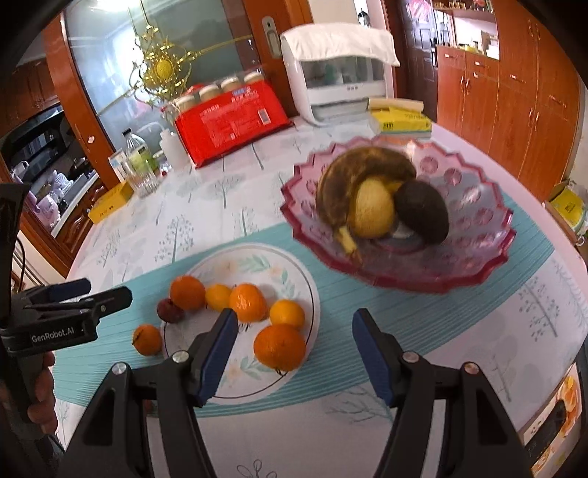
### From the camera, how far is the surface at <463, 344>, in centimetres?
It's 16.1 cm away.

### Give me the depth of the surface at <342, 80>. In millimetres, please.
About 443 mm from the camera.

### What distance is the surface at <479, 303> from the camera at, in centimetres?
The surface at <479, 303> sits about 17.9 cm away.

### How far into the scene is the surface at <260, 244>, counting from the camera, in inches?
Close to 11.9 in.

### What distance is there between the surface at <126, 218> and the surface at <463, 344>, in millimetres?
approx 723 mm

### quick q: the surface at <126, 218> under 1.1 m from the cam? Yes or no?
yes

